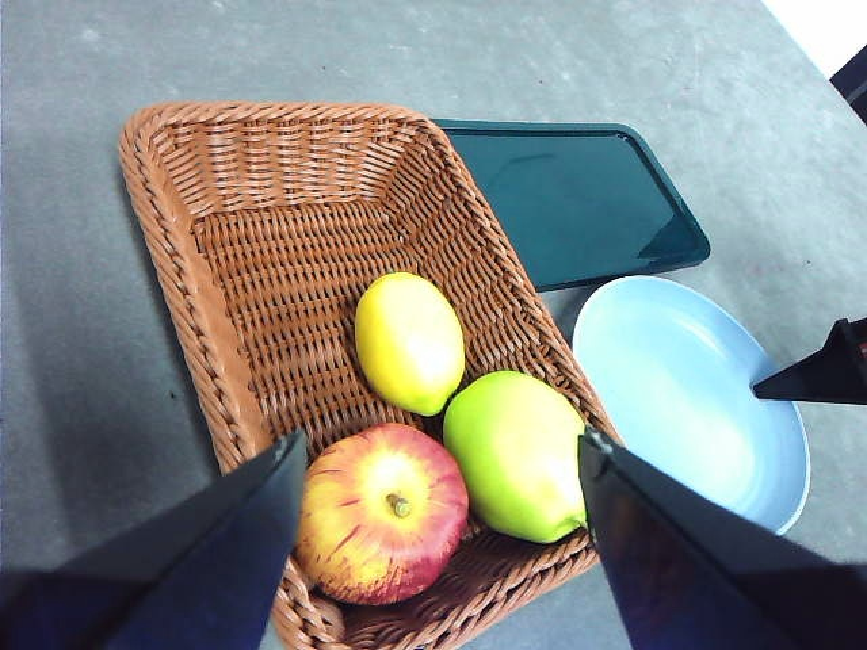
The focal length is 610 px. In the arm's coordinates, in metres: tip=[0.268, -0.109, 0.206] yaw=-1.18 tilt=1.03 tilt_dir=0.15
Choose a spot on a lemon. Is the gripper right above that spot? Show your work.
Lemon: pixel (409, 341)
Where the gripper would land: (285, 621)
Offset right in the image: about 0.032 m
Offset up in the image: about 0.117 m
Image right, in the arm's axes = (cos(yaw), sin(yaw)) = (cos(-1.18), sin(-1.18)) = (0.381, -0.925)
Image up, in the arm's axes = (-sin(yaw), cos(yaw)) = (0.925, 0.381)
Move = offset right * image right + offset up * image up = 0.032 * (0.381, -0.925) + 0.117 * (0.925, 0.381) = (0.120, 0.015) m
New position = tip + move = (0.268, -0.109) + (0.120, 0.015) = (0.388, -0.094) m
Length of the move = sqrt(0.120^2 + 0.015^2) = 0.121 m
Lined up (within 0.02 m)? 0.121 >= 0.02, so no
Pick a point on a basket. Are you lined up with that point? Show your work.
Basket: pixel (191, 271)
Where the gripper would land: (285, 621)
Offset right in the image: about -0.074 m
Offset up in the image: about 0.129 m
Image right, in the arm's axes = (cos(yaw), sin(yaw)) = (cos(-1.18), sin(-1.18)) = (0.381, -0.925)
Image up, in the arm's axes = (-sin(yaw), cos(yaw)) = (0.925, 0.381)
Move = offset right * image right + offset up * image up = -0.074 * (0.381, -0.925) + 0.129 * (0.925, 0.381) = (0.091, 0.118) m
New position = tip + move = (0.268, -0.109) + (0.091, 0.118) = (0.359, 0.009) m
Length of the move = sqrt(0.091^2 + 0.118^2) = 0.149 m
Lined up (within 0.02 m)? 0.149 >= 0.02, so no
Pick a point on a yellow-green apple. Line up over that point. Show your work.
Yellow-green apple: pixel (518, 455)
Where the gripper would land: (285, 621)
Offset right in the image: about 0.082 m
Offset up in the image: about 0.060 m
Image right, in the arm's axes = (cos(yaw), sin(yaw)) = (cos(-1.18), sin(-1.18)) = (0.381, -0.925)
Image up, in the arm's axes = (-sin(yaw), cos(yaw)) = (0.925, 0.381)
Move = offset right * image right + offset up * image up = 0.082 * (0.381, -0.925) + 0.060 * (0.925, 0.381) = (0.087, -0.053) m
New position = tip + move = (0.268, -0.109) + (0.087, -0.053) = (0.355, -0.162) m
Length of the move = sqrt(0.087^2 + (-0.053)^2) = 0.102 m
Lined up to begin with (within 0.02 m)? 0.102 >= 0.02, so no
